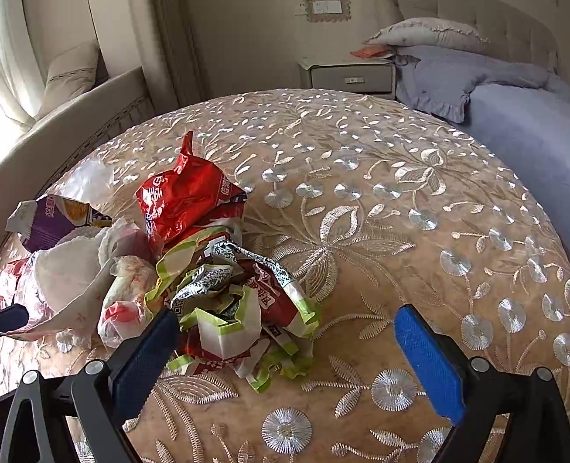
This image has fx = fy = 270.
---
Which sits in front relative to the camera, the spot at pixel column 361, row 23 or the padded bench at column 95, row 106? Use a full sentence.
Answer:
Out of the spot at pixel column 361, row 23 and the padded bench at column 95, row 106, closest to the camera is the padded bench at column 95, row 106.
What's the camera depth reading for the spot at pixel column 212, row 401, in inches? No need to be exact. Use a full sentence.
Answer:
Measured from the camera, the spot at pixel column 212, row 401 is 5 inches away.
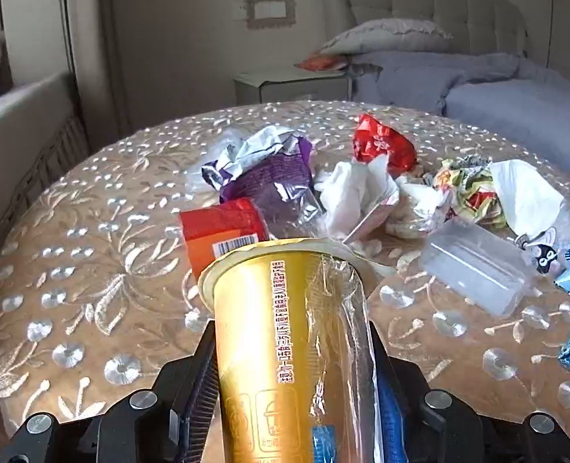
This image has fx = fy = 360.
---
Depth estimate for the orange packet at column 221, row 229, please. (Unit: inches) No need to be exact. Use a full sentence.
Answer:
The orange packet at column 221, row 229 has a depth from the camera of 10 inches.
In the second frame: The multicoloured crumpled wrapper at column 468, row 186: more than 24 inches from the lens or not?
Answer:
no
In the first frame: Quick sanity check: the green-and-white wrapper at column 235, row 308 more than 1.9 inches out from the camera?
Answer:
yes
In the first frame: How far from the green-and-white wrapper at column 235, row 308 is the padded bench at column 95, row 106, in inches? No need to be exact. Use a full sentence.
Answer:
Taking depth into account, the padded bench at column 95, row 106 and the green-and-white wrapper at column 235, row 308 are 35 inches apart.
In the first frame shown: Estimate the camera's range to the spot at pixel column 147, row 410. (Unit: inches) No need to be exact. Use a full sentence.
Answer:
Measured from the camera, the spot at pixel column 147, row 410 is 5 inches away.
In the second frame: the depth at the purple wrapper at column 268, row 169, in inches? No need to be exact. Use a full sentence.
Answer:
The purple wrapper at column 268, row 169 is at a depth of 11 inches.
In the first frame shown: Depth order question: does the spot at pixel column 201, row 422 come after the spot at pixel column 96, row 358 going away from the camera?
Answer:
no
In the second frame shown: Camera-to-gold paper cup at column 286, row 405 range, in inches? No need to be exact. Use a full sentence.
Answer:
The gold paper cup at column 286, row 405 sits 3 inches from the camera.
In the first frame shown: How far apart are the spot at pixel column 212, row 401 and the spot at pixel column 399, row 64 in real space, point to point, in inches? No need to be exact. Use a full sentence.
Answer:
A string stretched from the spot at pixel column 212, row 401 to the spot at pixel column 399, row 64 would measure 60 inches.
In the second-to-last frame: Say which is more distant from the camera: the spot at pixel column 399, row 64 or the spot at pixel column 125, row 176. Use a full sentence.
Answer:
Of the spot at pixel column 399, row 64 and the spot at pixel column 125, row 176, the one farther from the camera is the spot at pixel column 399, row 64.
